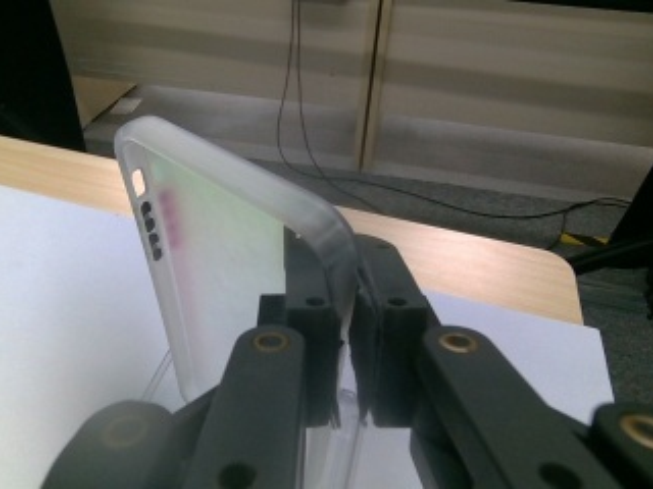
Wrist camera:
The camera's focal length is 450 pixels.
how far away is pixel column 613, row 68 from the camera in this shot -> 1.23 m.
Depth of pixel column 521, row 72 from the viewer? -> 1.28 m.
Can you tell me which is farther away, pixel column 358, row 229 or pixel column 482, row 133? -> Pixel column 482, row 133.
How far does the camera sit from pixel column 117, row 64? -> 1.50 m.
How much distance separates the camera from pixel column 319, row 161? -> 1.71 m.
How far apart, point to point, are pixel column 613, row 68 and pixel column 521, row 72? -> 0.22 m.
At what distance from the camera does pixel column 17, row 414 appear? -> 0.26 m.
